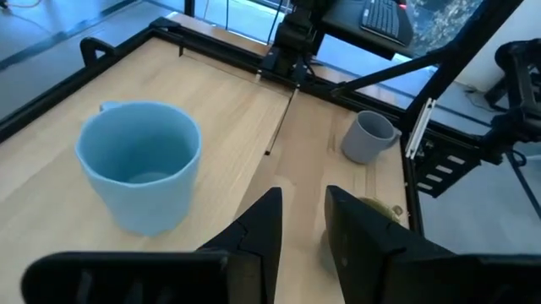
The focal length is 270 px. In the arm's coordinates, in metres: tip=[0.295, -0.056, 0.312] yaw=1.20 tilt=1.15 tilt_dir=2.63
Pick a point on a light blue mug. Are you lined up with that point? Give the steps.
Light blue mug: pixel (138, 147)
Where the gripper would land, going straight down: below the image
Gap right in the image ≈ -0.105 m
Gap up in the image ≈ 0.122 m
Image right, in the arm's axes = (cos(yaw), sin(yaw)) = (cos(1.20), sin(1.20)) = (0.362, 0.932)
Image up, in the arm's axes = (-sin(yaw), cos(yaw)) = (-0.932, 0.362)
Move = gap right × image right + gap up × image up = -0.105 × (0.362, 0.932) + 0.122 × (-0.932, 0.362) = (-0.152, -0.054) m
Goal = tip + move = (0.295, -0.056) + (-0.152, -0.054) = (0.143, -0.110) m
Distance to move = √((-0.152)² + (-0.054)²) = 0.161 m
Lined up (within 0.02 m)? 0.161 ≥ 0.02, so no
